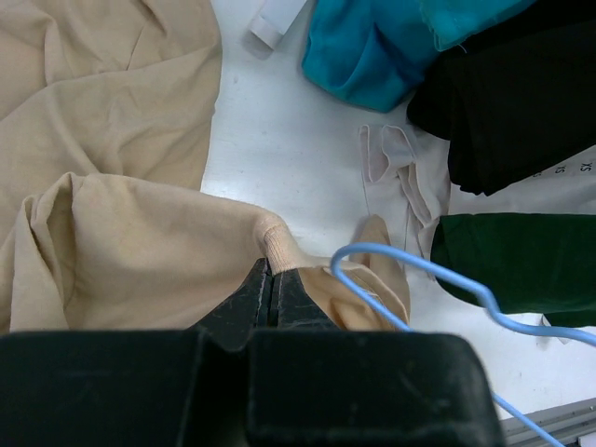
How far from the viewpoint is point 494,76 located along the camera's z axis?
0.648 ft

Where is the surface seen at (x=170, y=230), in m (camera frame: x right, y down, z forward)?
(-0.065, 0.002, 0.199)

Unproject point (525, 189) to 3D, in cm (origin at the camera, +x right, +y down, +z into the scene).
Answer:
(22.0, -3.5, 33.9)

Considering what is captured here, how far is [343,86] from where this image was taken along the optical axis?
1.166 ft

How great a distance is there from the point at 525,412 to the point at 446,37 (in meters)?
0.50

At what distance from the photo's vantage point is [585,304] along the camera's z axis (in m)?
0.23

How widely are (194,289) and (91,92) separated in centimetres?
16.9

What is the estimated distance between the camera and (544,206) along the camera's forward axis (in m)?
0.32

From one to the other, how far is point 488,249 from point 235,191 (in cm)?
20.9

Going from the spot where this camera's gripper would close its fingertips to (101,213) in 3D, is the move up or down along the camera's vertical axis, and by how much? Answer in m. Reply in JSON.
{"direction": "up", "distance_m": 0.024}

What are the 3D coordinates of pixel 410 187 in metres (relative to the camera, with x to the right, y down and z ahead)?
(0.129, -0.043, 0.394)

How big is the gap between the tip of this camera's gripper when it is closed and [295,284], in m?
0.04

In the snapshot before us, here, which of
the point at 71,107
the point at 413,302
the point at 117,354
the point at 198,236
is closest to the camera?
the point at 117,354

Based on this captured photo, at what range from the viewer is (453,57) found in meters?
0.20

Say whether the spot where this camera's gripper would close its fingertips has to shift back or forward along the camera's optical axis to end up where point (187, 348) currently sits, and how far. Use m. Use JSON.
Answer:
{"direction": "back", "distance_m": 0.112}

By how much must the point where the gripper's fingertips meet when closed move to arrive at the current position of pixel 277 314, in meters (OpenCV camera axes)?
(0.002, 0.005, -0.060)

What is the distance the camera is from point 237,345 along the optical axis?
0.07m

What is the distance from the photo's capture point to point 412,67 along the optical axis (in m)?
0.39

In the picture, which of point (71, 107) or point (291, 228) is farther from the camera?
point (291, 228)

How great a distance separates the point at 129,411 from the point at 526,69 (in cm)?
22.8

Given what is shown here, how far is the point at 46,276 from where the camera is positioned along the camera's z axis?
0.20 metres

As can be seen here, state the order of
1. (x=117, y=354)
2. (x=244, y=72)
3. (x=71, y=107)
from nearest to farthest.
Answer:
(x=117, y=354), (x=71, y=107), (x=244, y=72)

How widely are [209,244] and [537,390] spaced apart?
51.0 cm

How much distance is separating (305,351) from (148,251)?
19.5 centimetres

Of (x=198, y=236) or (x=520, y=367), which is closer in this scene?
(x=198, y=236)

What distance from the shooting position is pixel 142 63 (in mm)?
286

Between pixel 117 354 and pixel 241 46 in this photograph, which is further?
pixel 241 46
